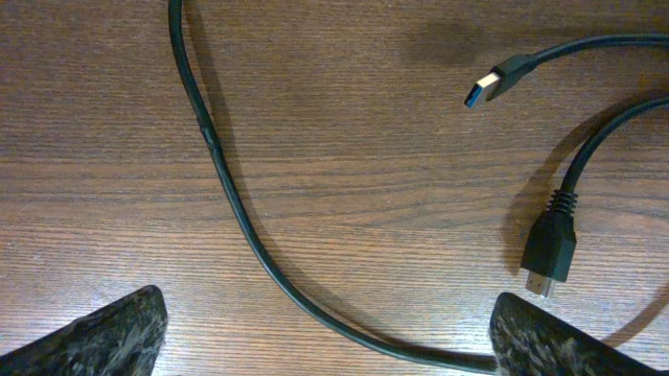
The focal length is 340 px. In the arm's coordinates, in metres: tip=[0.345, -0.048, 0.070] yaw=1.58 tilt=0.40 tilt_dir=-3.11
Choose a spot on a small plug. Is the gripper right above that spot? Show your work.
Small plug: pixel (551, 239)
Going straight down, the gripper lands at: (334, 245)
Gap right in the picture ≈ 0.104 m
Gap up in the picture ≈ 0.006 m
Picture right, in the arm's axes = (cos(yaw), sin(yaw)) = (cos(1.58), sin(1.58)) = (-0.009, 1.000)
Picture up, in the arm's axes = (-sin(yaw), cos(yaw)) = (-1.000, -0.009)
Move = gap right × picture right + gap up × picture up = 0.104 × (-0.009, 1.000) + 0.006 × (-1.000, -0.009) = (-0.007, 0.104) m
Goal = tip + move = (0.345, -0.048) + (-0.007, 0.104) = (0.338, 0.056) m
Distance to move = √((-0.007)² + 0.104²) = 0.104 m
Lined up (within 0.02 m)? 0.104 ≥ 0.02, so no
